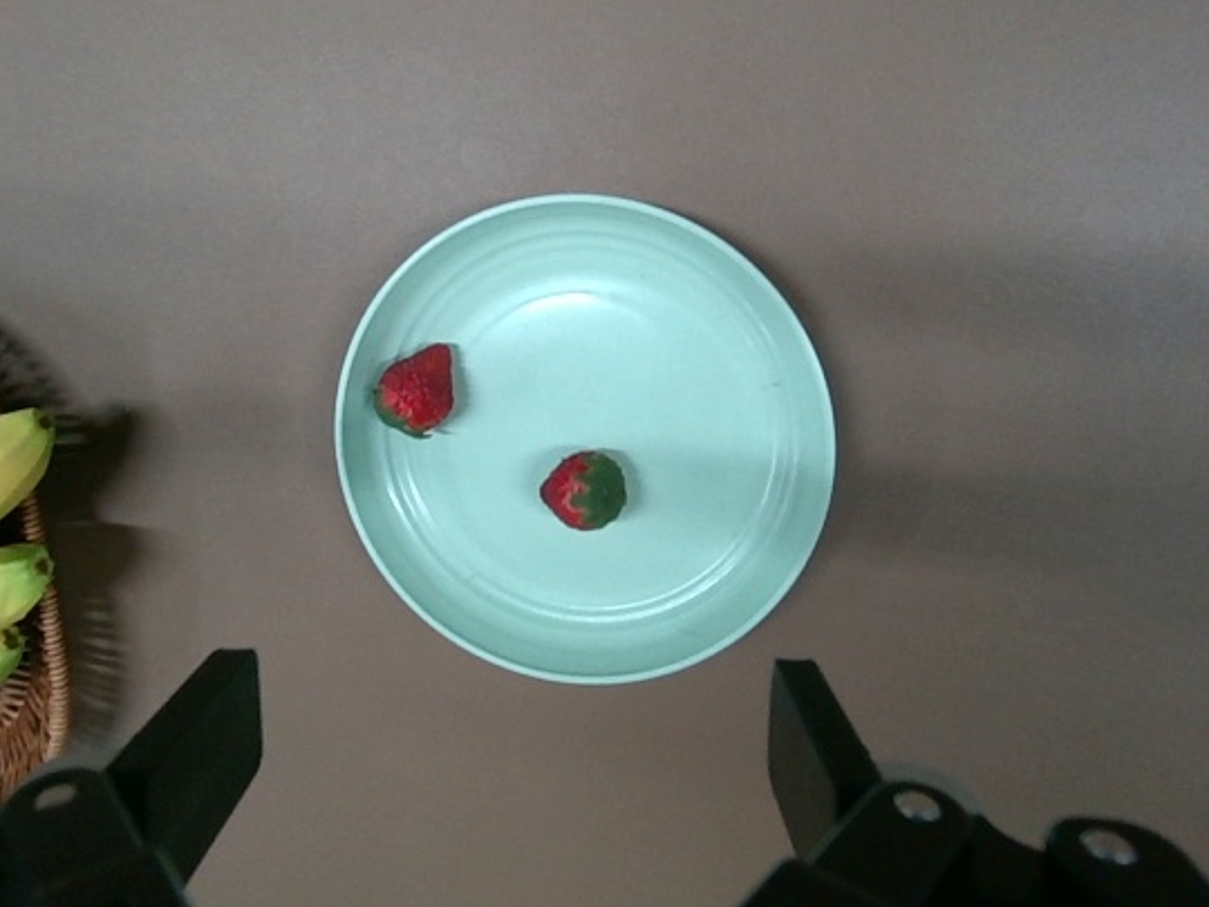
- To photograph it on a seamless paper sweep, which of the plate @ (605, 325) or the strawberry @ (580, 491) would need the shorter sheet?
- the strawberry
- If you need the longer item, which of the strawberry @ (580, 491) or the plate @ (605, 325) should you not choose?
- the strawberry
